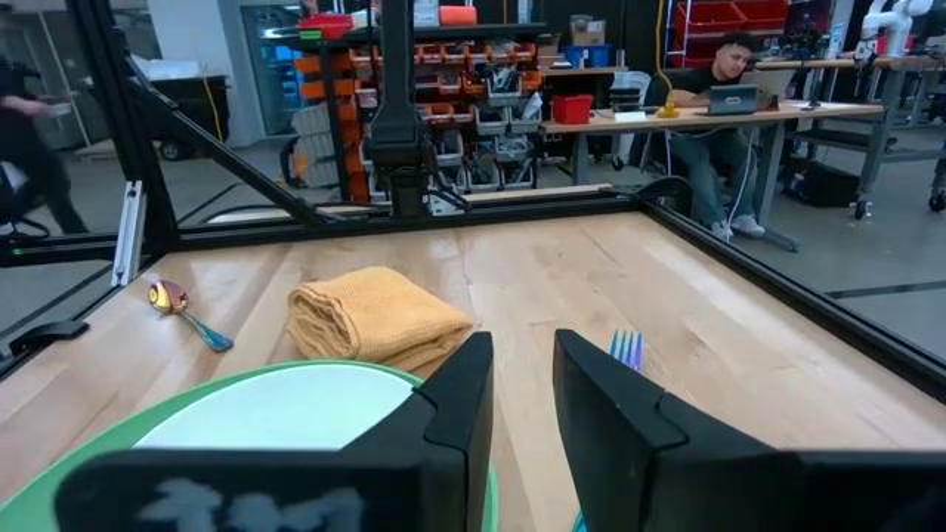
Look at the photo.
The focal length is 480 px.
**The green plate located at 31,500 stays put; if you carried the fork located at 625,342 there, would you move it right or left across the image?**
left

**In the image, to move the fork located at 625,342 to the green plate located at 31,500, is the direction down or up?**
down

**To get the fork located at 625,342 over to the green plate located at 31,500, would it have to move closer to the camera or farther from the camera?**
closer

